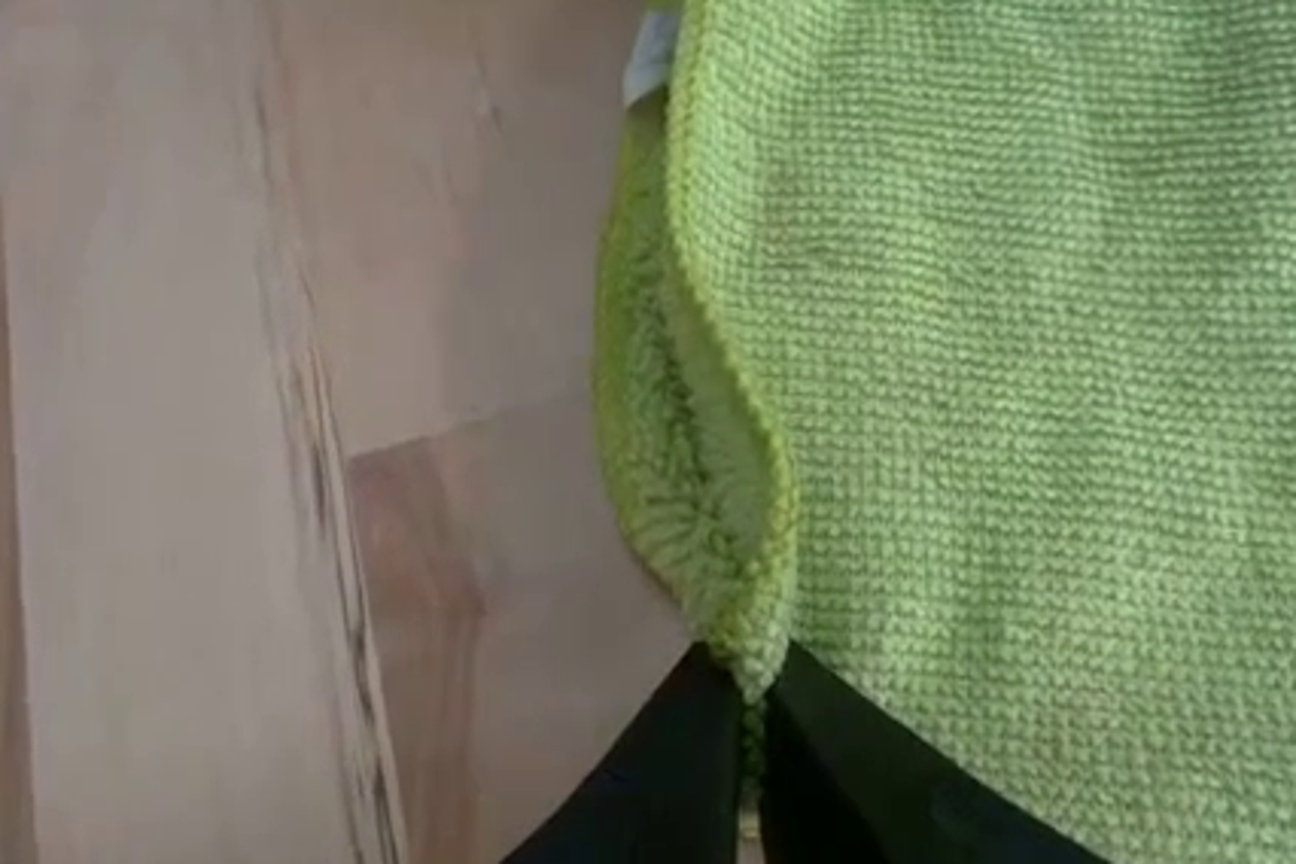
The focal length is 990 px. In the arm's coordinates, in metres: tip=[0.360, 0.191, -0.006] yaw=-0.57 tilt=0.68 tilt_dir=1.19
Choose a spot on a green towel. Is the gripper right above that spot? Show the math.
Green towel: pixel (1105, 366)
Going straight down, the gripper lands at: (748, 687)
Offset right in the picture ≈ 0.044 m
Offset up in the picture ≈ 0.037 m
Picture right, in the arm's axes = (cos(yaw), sin(yaw)) = (cos(-0.57), sin(-0.57)) = (0.842, -0.540)
Picture up, in the arm's axes = (-sin(yaw), cos(yaw)) = (0.540, 0.842)
Move = offset right * picture right + offset up * picture up = 0.044 * (0.842, -0.540) + 0.037 * (0.540, 0.842) = (0.057, 0.007) m
Goal = tip + move = (0.360, 0.191) + (0.057, 0.007) = (0.417, 0.198) m
Length of the move = sqrt(0.057^2 + 0.007^2) = 0.057 m
Lined up (within 0.02 m)? 0.057 >= 0.02, so no
